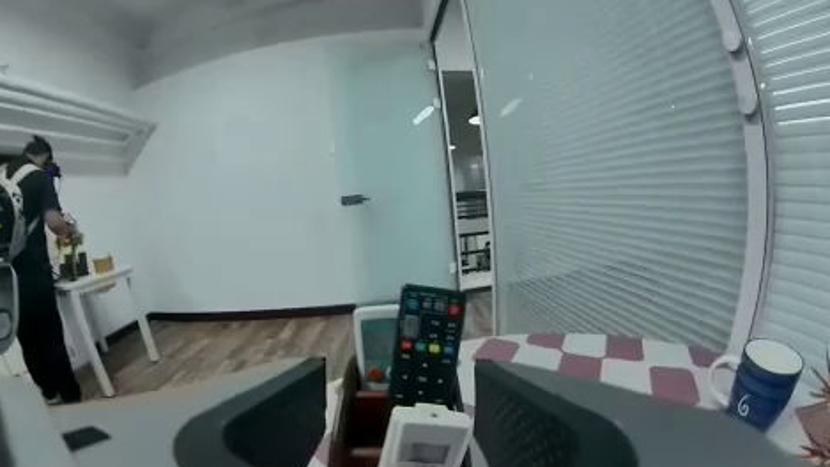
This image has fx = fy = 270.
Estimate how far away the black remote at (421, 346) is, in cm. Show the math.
Physical span ≈ 4.3 cm
Endpoints: (397, 343), (457, 351)
Span in pixels = sqrt((457 - 397)^2 + (351 - 343)^2) = 61 px
Depth = focal length * physical span / span in pixels = 270 * 4.3 / 61 = 19.0 cm
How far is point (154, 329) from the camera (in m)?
2.114
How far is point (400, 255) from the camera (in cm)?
227.4
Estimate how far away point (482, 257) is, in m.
2.689
